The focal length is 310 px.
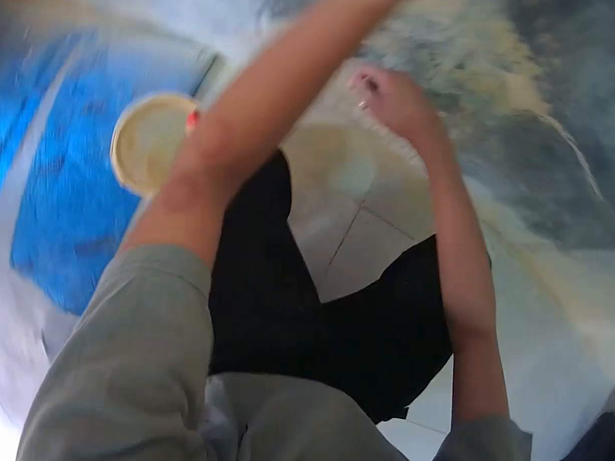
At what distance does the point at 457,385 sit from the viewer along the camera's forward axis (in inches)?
11.54

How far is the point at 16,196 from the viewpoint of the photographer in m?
0.570

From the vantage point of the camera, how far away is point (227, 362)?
0.385 meters

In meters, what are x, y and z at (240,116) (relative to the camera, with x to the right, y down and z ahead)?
(-0.043, -0.078, 0.197)

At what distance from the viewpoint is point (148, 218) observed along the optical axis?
187mm

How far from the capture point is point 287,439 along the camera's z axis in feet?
0.636

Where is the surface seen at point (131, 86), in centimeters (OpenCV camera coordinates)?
(-42.0, -36.6, 61.8)

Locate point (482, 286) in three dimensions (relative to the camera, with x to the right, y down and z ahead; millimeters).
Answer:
(201, 61, 307)

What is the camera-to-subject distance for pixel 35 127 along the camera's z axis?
0.578 m

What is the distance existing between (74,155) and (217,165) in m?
0.663

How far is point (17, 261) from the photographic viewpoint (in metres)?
0.568

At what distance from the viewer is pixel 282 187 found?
0.412m

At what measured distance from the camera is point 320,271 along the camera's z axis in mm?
658
